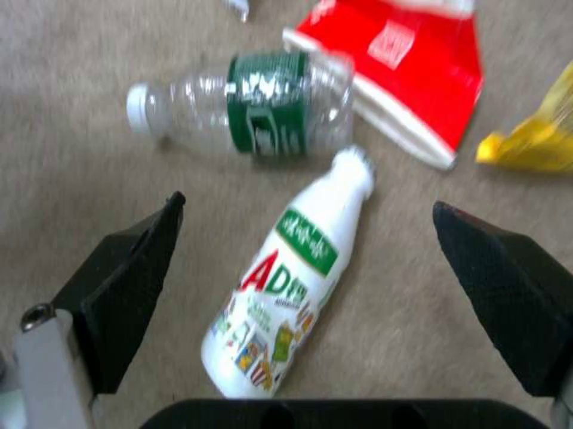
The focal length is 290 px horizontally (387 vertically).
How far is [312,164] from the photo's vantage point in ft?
0.693

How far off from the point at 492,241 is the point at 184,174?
19.8cm

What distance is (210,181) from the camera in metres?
0.218

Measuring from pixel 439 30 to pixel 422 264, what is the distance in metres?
0.128

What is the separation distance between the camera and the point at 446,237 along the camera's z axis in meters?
0.113

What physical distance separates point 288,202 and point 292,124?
0.131 ft

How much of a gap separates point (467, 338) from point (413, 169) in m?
0.085

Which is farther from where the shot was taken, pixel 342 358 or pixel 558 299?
pixel 342 358

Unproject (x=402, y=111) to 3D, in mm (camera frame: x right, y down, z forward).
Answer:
(76, -52, 191)

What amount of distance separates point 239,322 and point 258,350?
0.054 ft

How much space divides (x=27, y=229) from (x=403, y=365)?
0.908ft

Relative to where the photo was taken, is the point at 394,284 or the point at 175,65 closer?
the point at 394,284

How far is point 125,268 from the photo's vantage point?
0.078 m

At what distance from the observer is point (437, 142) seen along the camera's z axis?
0.187 metres

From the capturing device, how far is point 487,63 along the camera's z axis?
21.5 centimetres

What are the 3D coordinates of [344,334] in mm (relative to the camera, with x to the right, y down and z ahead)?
(34, 54, 175)

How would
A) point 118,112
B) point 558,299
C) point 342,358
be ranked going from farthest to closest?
1. point 118,112
2. point 342,358
3. point 558,299

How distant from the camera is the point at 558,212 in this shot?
17.9 centimetres

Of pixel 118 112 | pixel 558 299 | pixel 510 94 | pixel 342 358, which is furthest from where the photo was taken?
pixel 118 112

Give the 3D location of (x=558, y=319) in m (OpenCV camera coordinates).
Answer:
(0.063, 0.018, 0.067)

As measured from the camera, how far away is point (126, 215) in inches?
8.61

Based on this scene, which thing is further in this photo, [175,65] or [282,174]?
[175,65]

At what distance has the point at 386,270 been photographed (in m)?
0.182
